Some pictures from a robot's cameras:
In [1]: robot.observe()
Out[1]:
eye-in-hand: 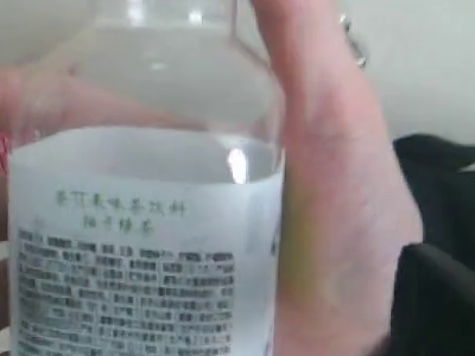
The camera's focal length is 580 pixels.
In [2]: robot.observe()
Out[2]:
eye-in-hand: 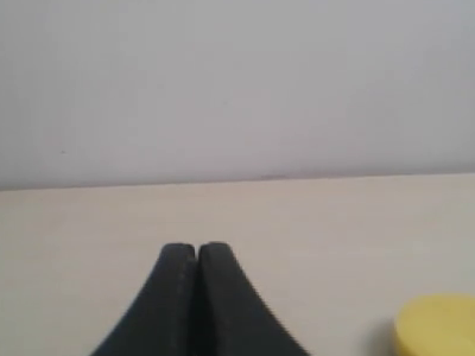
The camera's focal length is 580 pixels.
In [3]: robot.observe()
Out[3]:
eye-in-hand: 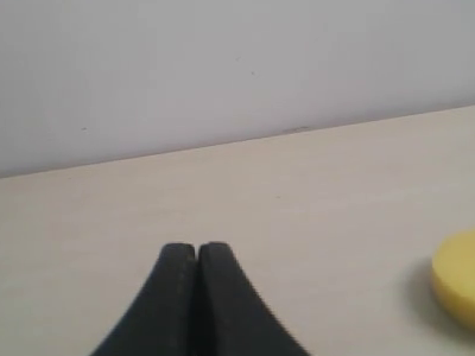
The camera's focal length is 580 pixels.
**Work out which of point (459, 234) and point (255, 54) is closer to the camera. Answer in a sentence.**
Point (459, 234) sits closer.

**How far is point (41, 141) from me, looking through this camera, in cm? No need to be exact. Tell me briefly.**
About 69 cm.

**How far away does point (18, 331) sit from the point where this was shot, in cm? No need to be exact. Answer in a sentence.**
The depth is 43 cm.

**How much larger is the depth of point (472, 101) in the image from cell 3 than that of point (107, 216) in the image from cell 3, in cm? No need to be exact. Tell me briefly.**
by 21 cm

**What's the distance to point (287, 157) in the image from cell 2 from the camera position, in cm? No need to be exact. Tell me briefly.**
Somewhere near 75 cm.

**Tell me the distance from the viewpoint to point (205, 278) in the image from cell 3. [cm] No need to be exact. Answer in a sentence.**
I'd estimate 10 cm.

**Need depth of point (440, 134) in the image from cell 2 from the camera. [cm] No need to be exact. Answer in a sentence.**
I'd say 77 cm.

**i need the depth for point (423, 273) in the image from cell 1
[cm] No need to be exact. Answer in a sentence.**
Its depth is about 11 cm.

